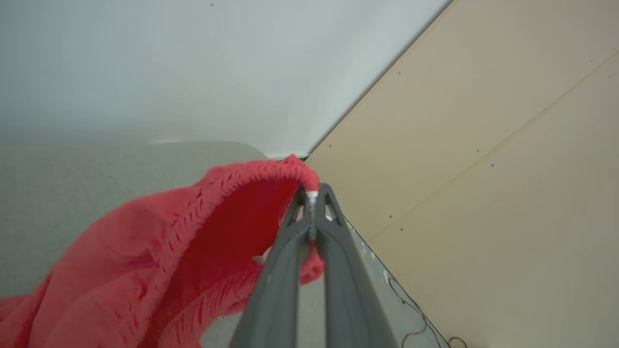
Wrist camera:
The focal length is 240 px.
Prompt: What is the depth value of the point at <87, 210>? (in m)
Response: 0.248

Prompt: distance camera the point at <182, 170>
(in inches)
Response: 15.1

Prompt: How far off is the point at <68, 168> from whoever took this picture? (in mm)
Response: 266

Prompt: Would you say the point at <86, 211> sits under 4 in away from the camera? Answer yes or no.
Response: No

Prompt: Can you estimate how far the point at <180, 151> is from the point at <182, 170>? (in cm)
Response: 4.8

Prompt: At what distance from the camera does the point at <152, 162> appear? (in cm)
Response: 35.5

